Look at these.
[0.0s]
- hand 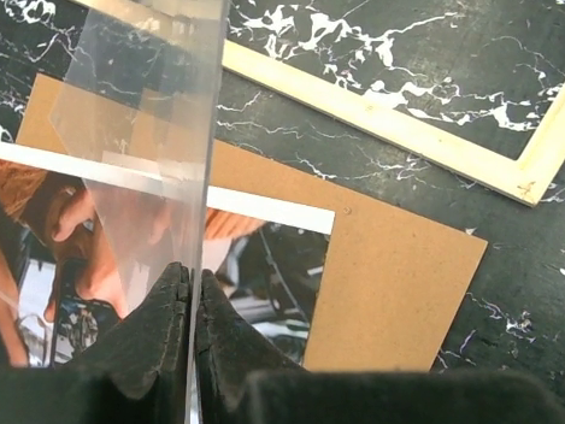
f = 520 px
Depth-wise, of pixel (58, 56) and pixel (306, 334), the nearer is pixel (306, 334).
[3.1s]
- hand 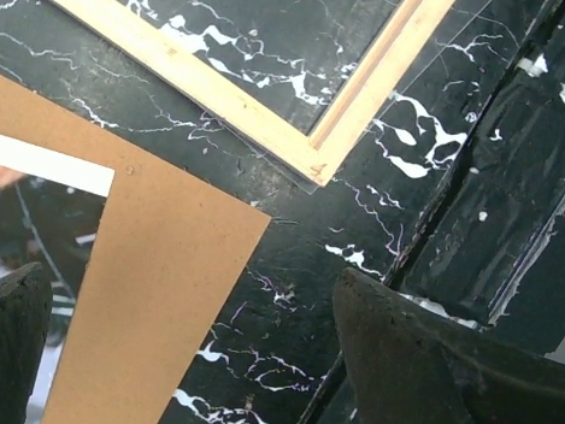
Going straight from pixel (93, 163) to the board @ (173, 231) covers 6.1 centimeters.
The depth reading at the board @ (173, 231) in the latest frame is 30.0 centimeters.
